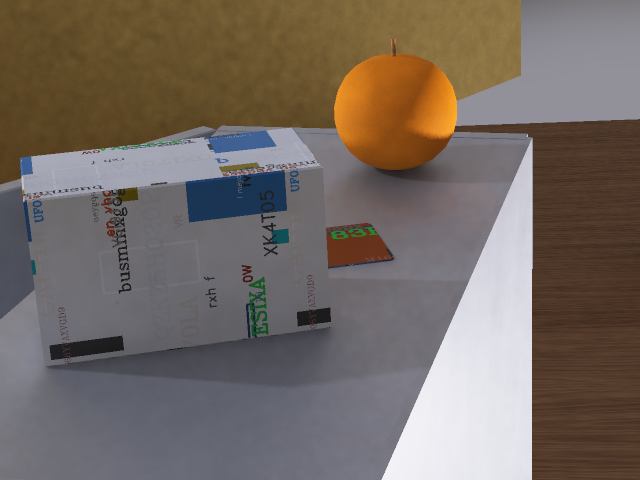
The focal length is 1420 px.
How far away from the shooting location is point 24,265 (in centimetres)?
84.2

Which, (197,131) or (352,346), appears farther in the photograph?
(197,131)

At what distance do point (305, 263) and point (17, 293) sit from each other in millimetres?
297

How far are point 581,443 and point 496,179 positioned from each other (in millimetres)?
2391

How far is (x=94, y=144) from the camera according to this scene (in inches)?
170.37

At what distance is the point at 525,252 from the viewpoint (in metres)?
0.860

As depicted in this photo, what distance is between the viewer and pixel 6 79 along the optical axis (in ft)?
13.218

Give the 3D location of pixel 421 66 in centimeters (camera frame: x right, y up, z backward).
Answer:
(5.7, 9.7, -79.6)

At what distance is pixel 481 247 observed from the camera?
0.698m

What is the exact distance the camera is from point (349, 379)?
22.42 inches

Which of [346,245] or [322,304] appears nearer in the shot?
[322,304]

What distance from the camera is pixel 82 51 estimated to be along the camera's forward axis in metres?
4.221

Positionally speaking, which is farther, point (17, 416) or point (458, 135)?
point (458, 135)

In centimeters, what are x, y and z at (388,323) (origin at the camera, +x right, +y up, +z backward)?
(3.0, -3.6, -61.9)

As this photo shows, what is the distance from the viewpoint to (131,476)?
0.506 m

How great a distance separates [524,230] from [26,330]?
338 millimetres

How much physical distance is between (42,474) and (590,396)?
289.1cm
